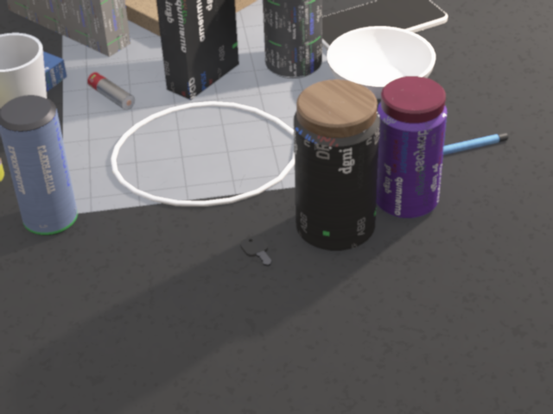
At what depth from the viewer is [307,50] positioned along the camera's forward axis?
119.3cm

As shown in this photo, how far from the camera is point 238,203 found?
1060 mm

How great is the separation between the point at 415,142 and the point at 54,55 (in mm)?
508

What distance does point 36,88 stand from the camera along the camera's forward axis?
109.7 cm

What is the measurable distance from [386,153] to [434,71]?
26.8cm

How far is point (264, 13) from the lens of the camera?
1.18 m

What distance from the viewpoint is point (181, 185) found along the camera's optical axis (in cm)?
108.2

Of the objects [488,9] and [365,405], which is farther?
[488,9]

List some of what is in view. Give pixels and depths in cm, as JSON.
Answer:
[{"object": "pen", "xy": [475, 143], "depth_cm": 110.8}, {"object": "jar", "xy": [410, 146], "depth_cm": 96.9}]

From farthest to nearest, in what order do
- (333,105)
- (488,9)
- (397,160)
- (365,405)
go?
(488,9) > (397,160) > (333,105) > (365,405)

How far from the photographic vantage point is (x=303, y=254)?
100.2 cm

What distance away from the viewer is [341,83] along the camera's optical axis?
94.9 centimetres

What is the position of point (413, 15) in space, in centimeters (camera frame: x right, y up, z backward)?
(16.6, 23.2, -129.6)

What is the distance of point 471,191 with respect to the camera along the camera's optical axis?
1063mm

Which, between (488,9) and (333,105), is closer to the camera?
(333,105)

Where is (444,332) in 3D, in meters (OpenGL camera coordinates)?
(0.145, -0.109, -0.924)

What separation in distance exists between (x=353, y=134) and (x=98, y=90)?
393 millimetres

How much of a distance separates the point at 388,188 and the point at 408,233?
0.156 ft
